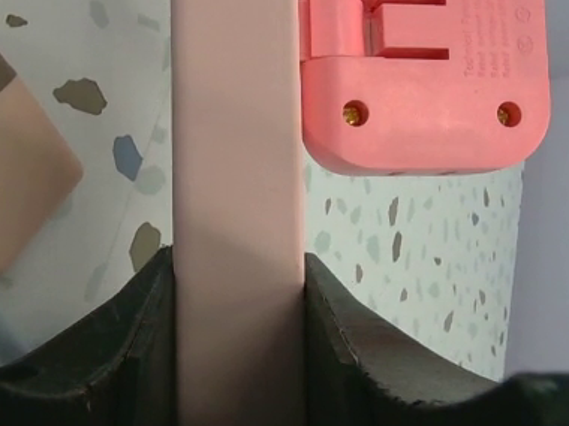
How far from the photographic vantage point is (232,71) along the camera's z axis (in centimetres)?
11.7

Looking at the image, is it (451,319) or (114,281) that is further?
(451,319)

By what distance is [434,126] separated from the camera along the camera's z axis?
0.132 m

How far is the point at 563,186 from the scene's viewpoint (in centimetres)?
67.7

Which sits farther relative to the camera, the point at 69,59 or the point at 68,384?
the point at 69,59

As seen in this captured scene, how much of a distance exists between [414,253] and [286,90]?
0.302m

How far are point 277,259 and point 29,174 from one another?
0.064 m

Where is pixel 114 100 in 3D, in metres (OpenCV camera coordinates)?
(-0.056, -0.037, 0.190)

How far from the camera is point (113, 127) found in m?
0.190

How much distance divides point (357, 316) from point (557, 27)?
65.7 cm

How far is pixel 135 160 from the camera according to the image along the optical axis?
19.8 cm

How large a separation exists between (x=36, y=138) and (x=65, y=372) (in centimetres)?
8.2

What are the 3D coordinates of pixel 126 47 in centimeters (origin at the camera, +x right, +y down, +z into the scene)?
(-5.3, -5.6, 19.4)

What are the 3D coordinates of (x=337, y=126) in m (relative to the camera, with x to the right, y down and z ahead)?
(0.011, -0.019, 0.128)

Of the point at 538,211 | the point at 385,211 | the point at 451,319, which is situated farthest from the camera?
the point at 538,211

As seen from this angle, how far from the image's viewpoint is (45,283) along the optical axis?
0.170 meters

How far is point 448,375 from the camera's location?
75 millimetres

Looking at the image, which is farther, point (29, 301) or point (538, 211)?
point (538, 211)

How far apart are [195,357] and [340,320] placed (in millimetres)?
34

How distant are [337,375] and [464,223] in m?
0.433

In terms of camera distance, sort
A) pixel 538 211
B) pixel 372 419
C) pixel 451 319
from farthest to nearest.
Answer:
pixel 538 211
pixel 451 319
pixel 372 419

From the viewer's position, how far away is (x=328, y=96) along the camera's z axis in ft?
0.418

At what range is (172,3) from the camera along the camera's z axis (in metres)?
0.117
